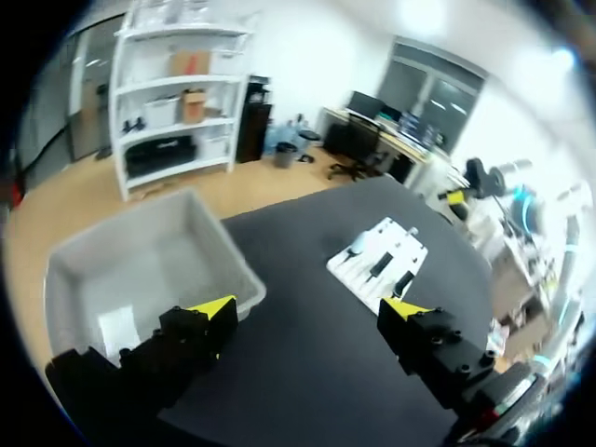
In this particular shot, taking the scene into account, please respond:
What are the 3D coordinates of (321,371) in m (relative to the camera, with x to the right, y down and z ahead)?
(0.020, 0.192, 0.211)

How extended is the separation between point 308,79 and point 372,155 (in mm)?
1299

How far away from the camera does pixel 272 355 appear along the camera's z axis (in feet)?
0.703

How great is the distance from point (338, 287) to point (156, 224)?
1.118 ft

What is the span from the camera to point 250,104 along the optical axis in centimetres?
162.6

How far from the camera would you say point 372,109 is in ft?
7.743

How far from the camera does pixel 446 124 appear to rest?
1994 mm

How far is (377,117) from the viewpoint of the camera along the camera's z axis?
2.512 metres

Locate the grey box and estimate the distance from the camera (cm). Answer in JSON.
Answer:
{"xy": [141, 251], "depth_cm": 25.8}

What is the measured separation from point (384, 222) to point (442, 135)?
8.877 ft

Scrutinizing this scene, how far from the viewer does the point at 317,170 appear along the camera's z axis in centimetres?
236.0

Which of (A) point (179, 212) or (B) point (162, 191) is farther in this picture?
(B) point (162, 191)

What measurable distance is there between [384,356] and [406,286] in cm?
17.2

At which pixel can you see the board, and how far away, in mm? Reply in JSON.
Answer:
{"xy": [382, 266], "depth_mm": 361}

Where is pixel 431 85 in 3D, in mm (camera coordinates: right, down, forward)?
(1868, -2133, 1890)

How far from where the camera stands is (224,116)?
60.09 inches

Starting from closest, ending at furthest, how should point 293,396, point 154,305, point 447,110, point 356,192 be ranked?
1. point 293,396
2. point 154,305
3. point 356,192
4. point 447,110

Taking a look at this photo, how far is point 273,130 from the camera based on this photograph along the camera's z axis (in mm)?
2152

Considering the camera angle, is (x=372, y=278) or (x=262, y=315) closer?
(x=262, y=315)
